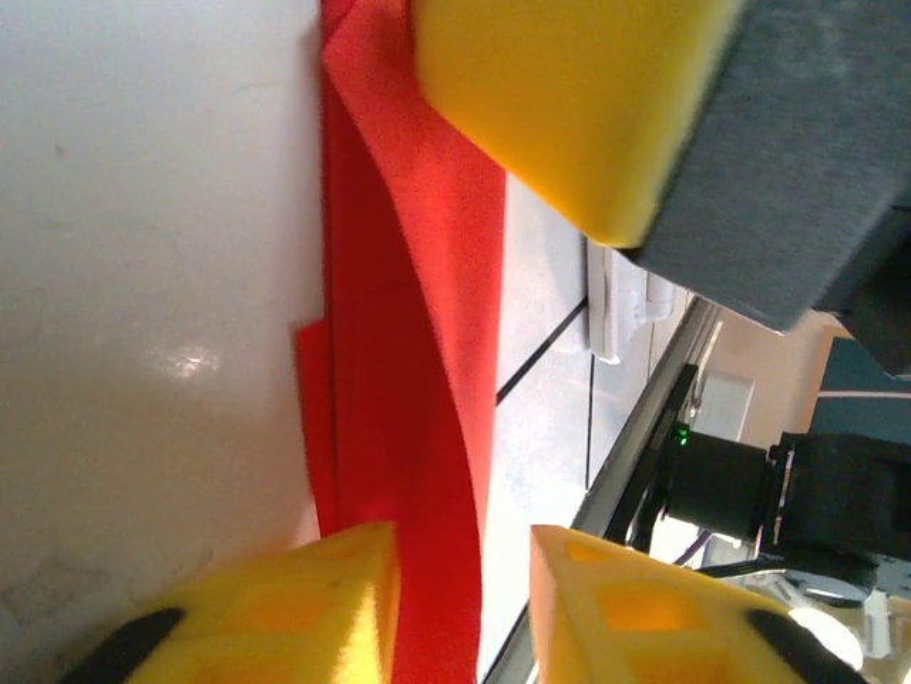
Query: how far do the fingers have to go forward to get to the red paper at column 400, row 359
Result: 12 millimetres
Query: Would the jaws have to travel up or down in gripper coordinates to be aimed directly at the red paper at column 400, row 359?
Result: up
